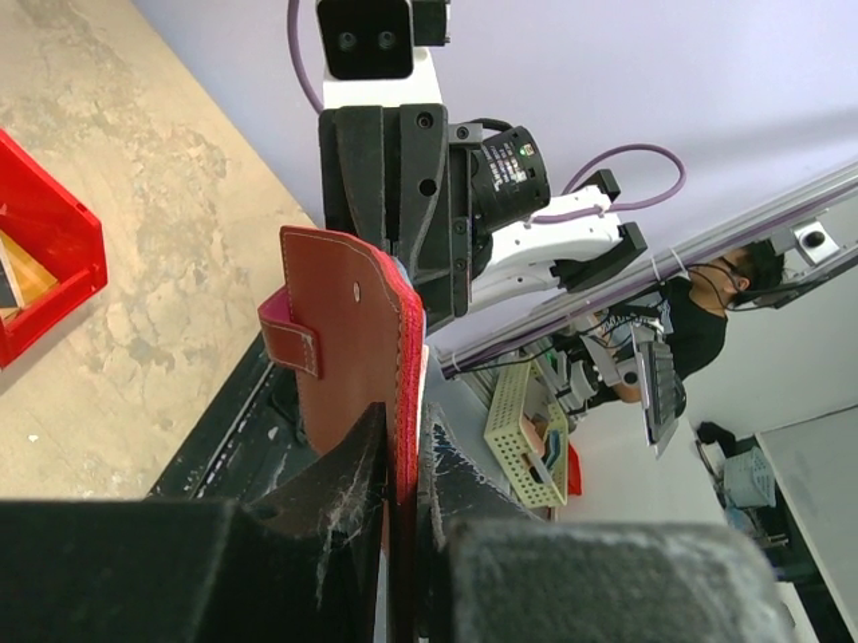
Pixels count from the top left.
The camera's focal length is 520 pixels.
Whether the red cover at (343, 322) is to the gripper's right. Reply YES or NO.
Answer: NO
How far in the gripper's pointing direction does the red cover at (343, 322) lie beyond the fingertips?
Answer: about 0.022 m
